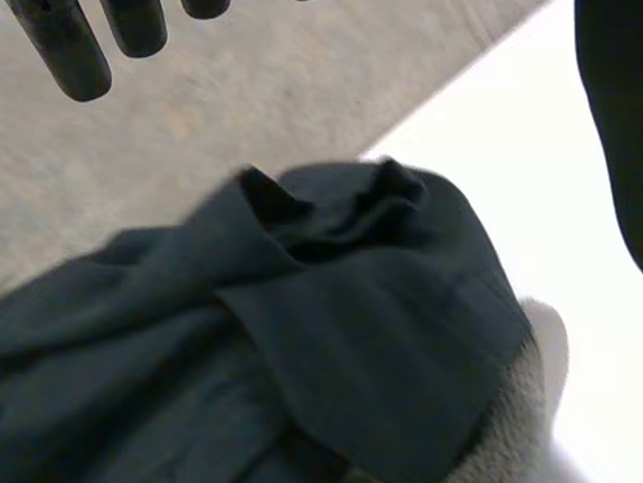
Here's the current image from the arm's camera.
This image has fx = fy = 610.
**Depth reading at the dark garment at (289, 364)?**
Around 23.5 centimeters.

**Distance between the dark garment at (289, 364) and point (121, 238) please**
~14.5 centimeters

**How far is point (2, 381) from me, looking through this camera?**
I'd estimate 27.8 centimeters.

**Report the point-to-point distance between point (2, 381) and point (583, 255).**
It's about 28.7 centimeters.

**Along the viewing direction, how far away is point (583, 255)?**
Its depth is about 31.0 centimeters.

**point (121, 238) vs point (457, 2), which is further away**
Point (457, 2) is the more distant one.

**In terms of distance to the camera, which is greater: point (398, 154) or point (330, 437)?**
Point (398, 154) is the more distant one.

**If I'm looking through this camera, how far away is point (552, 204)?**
I'd estimate 36.1 centimeters.

